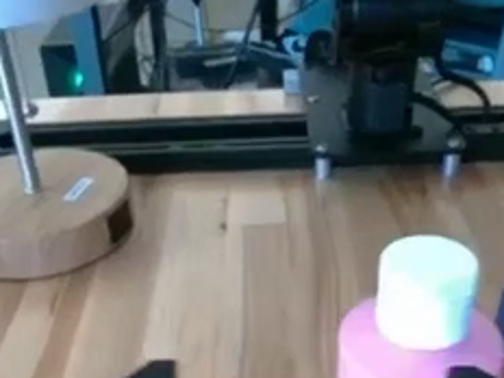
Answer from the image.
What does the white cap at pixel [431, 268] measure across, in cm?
2.6 centimetres
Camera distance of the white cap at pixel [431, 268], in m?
0.194 metres or so.
